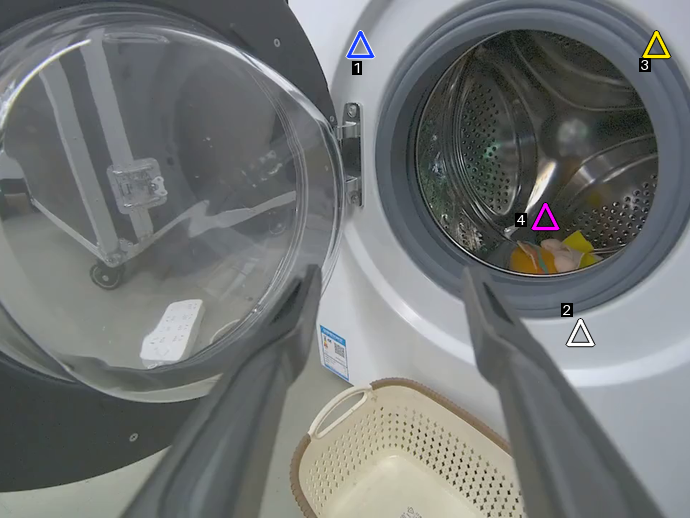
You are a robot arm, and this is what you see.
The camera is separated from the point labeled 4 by 0.700 metres.
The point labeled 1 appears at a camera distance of 0.419 metres.
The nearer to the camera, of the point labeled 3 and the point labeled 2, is the point labeled 3.
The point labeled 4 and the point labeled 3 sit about 0.502 metres from each other.
